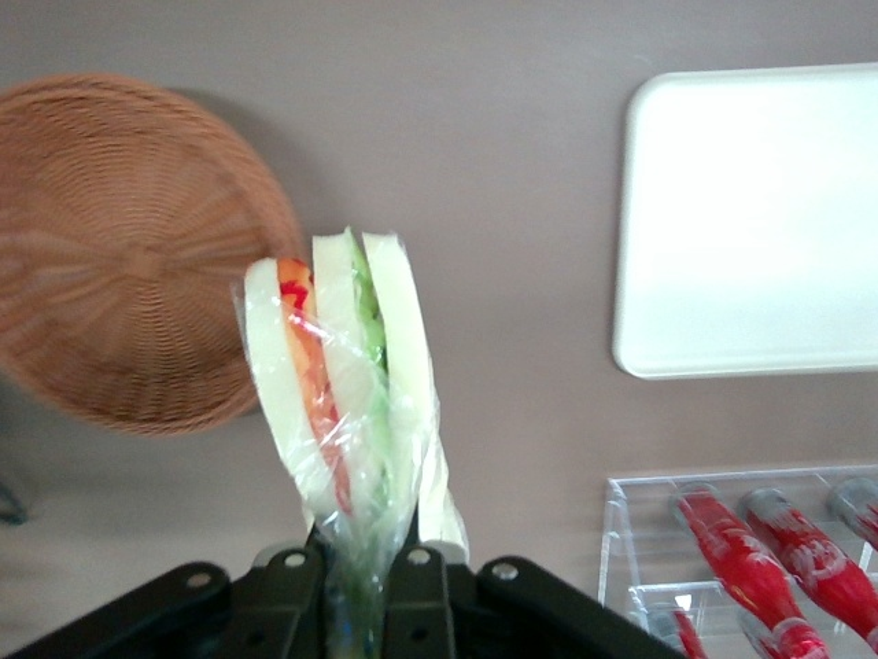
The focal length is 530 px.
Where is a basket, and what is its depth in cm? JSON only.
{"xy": [117, 254], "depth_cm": 46.0}
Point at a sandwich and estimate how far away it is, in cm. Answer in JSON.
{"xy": [350, 398], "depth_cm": 13.5}
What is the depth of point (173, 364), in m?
0.50
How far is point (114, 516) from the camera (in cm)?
57.1
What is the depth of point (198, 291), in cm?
47.2
